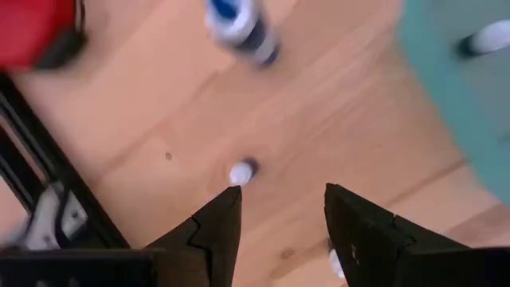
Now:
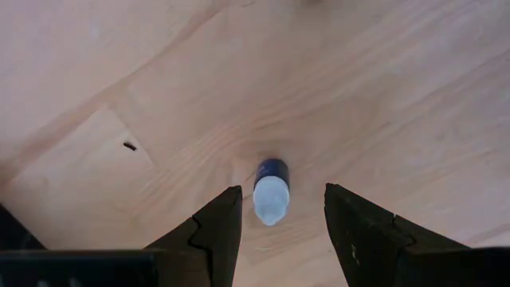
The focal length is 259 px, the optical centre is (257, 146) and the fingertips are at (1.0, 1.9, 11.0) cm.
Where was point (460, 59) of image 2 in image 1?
[342, 94]
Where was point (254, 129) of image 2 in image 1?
[239, 140]
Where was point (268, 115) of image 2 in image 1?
[246, 132]
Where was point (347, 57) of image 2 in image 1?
[283, 97]
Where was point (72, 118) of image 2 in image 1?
[138, 142]
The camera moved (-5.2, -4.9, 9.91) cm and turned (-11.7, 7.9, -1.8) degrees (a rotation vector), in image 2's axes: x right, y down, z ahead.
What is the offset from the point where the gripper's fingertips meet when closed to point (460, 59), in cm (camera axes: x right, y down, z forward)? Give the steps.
Same point in image 1: (342, 94)
Lens distortion: small
Without the rotation = (342, 94) rotated by (11.7, -7.9, 1.8) degrees = (310, 41)
Parallax in x = 310 - 460 = -150 px
Pixels from centre = 310 - 257 = 53 px
Depth = (focal length * move right - pixels from centre * move ahead) / parallax = (259 * (-5.2) - 53 * 9.91) / (-150) = (-1346.8 - 525.23) / (-150) = -1872.03 / (-150) = 12.5 cm
Right of the camera ~ 10.0 cm
Down from the camera ~ -4.3 cm
From the fingertips = (right, down, depth) - fingertips = (10.0, -4.3, 12.5) - (1.0, 1.9, 11.0) = (9.0, -6.2, 1.5) cm
Is that point where the fingertips would close? no
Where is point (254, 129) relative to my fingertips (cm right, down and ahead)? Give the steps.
Same point in image 1: (239, 140)
Lens distortion: small
Without the rotation = (239, 140) rotated by (11.7, -7.9, 1.8) degrees = (203, 84)
Parallax in x = 203 - 254 = -51 px
Pixels from centre = 203 - 257 = -54 px
Depth = (focal length * move right - pixels from centre * move ahead) / parallax = (259 * (-5.2) - (-54) * 9.91) / (-51) = (-1346.8 - (-535.14)) / (-51) = -811.66 / (-51) = 15.9 cm
Right of the camera = (x - centre x) * depth / focal length = (254 - 257) * 15.9 / 259 = -0.2 cm
Down from the camera = (y - centre y) * depth / focal length = (129 - 146) * 15.9 / 259 = -1.0 cm
From the fingertips = (right, down, depth) - fingertips = (-0.2, -1.0, 15.9) - (1.0, 1.9, 11.0) = (-1.2, -2.9, 4.9) cm
Is that point where the fingertips would close? no
